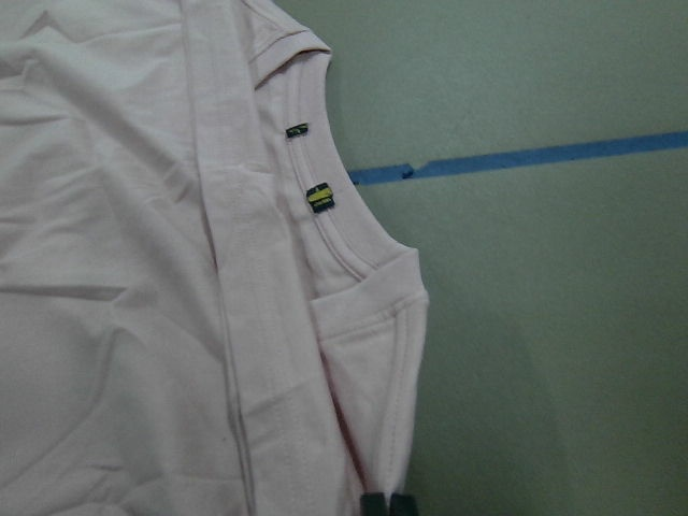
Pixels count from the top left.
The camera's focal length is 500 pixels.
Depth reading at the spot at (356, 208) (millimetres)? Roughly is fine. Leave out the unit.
240

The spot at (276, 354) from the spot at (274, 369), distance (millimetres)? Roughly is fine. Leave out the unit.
6

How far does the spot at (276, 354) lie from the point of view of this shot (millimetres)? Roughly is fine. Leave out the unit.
209

